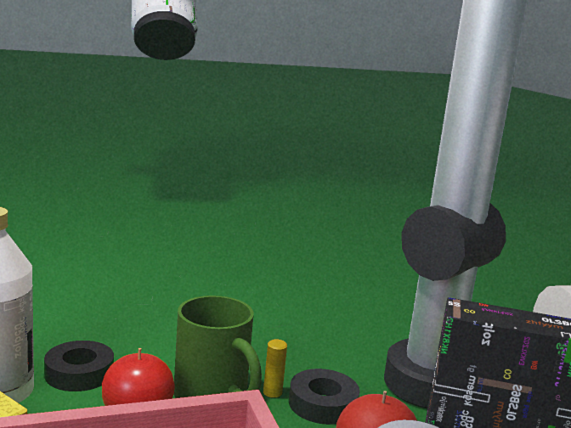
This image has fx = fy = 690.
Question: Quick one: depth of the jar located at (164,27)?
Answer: Looks like 89.2 cm.

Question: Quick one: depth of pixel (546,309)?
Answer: Looks like 63.7 cm.

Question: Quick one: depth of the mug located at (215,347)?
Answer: Looks like 61.7 cm.

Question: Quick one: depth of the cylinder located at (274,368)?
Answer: Looks like 65.8 cm.

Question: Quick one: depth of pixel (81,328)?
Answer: Looks like 76.8 cm.

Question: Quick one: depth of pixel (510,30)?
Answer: Looks like 58.4 cm.

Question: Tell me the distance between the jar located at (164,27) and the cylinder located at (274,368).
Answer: About 47.5 cm apart.

